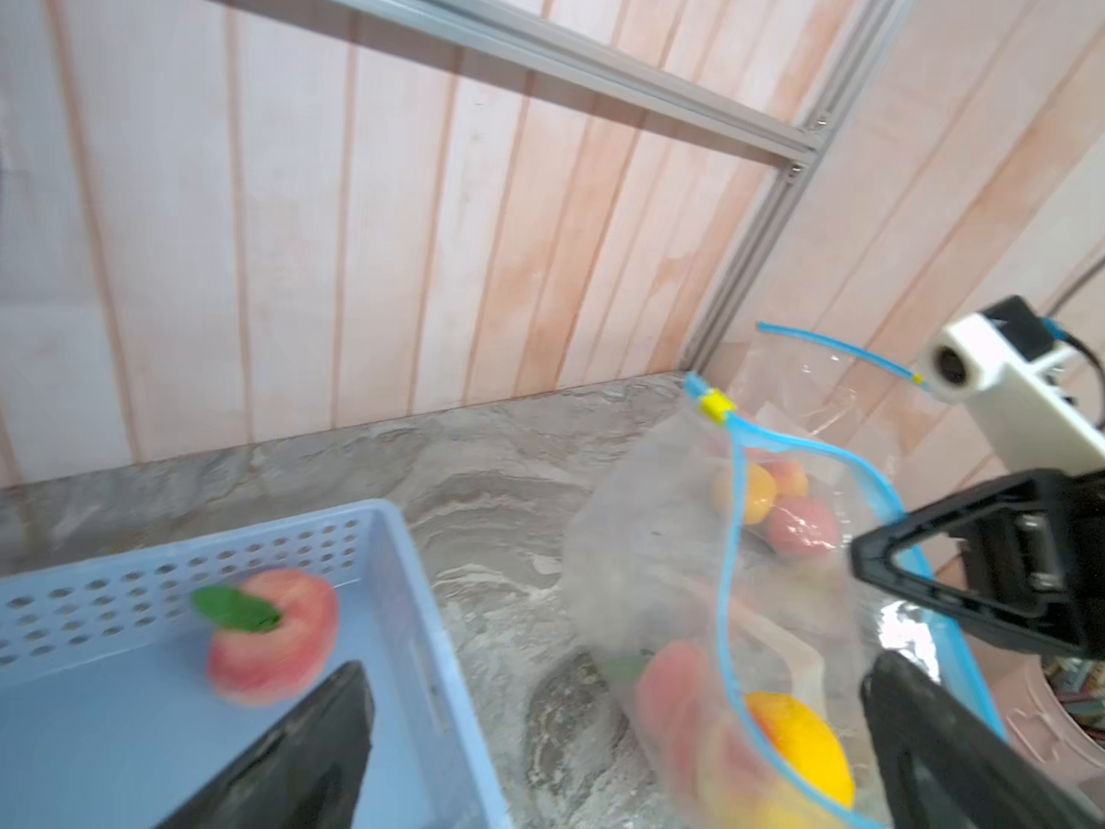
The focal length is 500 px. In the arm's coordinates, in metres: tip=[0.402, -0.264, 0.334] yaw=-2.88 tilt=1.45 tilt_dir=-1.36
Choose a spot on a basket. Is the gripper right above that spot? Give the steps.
Basket: pixel (71, 718)
Where the gripper would land: below the picture
Gap right in the picture ≈ -0.223 m
Gap up in the picture ≈ 0.089 m
Picture right, in the arm's axes = (cos(yaw), sin(yaw)) = (cos(-2.88), sin(-2.88)) = (-0.966, -0.259)
Picture up, in the arm's axes = (-sin(yaw), cos(yaw)) = (0.259, -0.966)
Move = gap right × picture right + gap up × picture up = -0.223 × (-0.966, -0.259) + 0.089 × (0.259, -0.966) = (0.238, -0.028) m
Goal = tip + move = (0.402, -0.264) + (0.238, -0.028) = (0.640, -0.292) m
Distance to move = √(0.238² + (-0.028)²) = 0.240 m
Lined up (within 0.02 m)? 0.240 ≥ 0.02, so no
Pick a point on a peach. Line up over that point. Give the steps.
Peach: pixel (266, 667)
Where the gripper would land: below the picture
Gap right in the picture ≈ -0.126 m
Gap up in the picture ≈ 0.107 m
Picture right, in the arm's axes = (cos(yaw), sin(yaw)) = (cos(-2.88), sin(-2.88)) = (-0.966, -0.259)
Picture up, in the arm's axes = (-sin(yaw), cos(yaw)) = (0.259, -0.966)
Move = gap right × picture right + gap up × picture up = -0.126 × (-0.966, -0.259) + 0.107 × (0.259, -0.966) = (0.149, -0.071) m
Goal = tip + move = (0.402, -0.264) + (0.149, -0.071) = (0.551, -0.335) m
Distance to move = √(0.149² + (-0.071)²) = 0.165 m
Lined up to begin with (within 0.02 m)? 0.165 ≥ 0.02, so no
